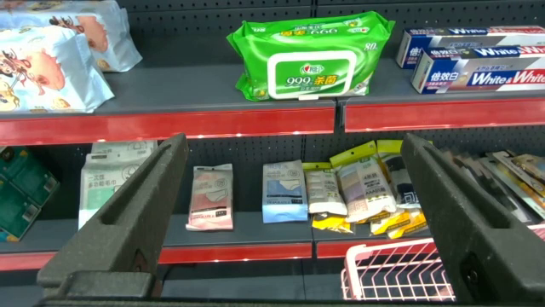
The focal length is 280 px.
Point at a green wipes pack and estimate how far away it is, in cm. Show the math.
Pixel: (311, 56)
Endpoints: (244, 63), (380, 52)
Apparent size = √((380 − 244)² + (63 − 52)²) = 136 px
Actual size ≈ 16.9 cm
Distance from the camera = focal length × actual size / apparent size = 280 × 16.9 / 136 = 34.8 cm
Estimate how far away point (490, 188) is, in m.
0.740
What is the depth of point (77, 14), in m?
0.421
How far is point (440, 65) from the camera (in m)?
0.375
